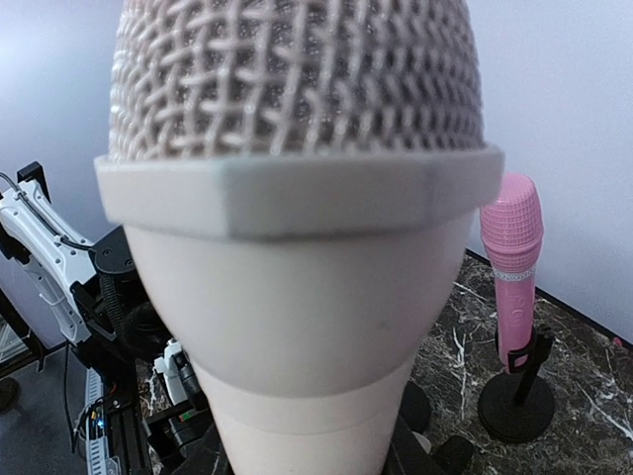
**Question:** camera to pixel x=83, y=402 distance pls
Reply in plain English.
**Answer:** In camera coordinates, pixel x=83, y=402 has a depth of 52.4 cm.

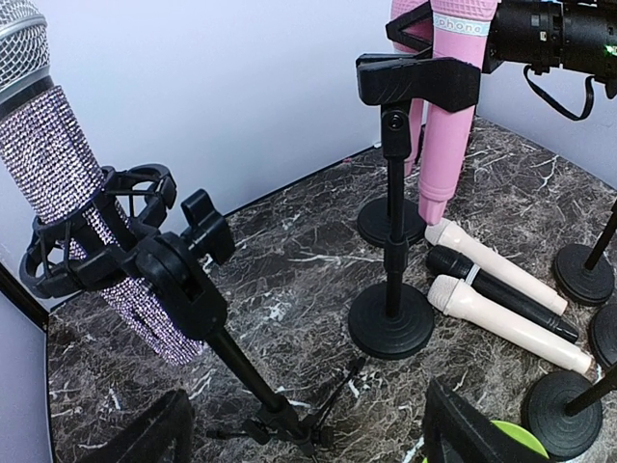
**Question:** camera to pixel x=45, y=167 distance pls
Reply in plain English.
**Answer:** In camera coordinates, pixel x=45, y=167 has a depth of 10.8 cm.

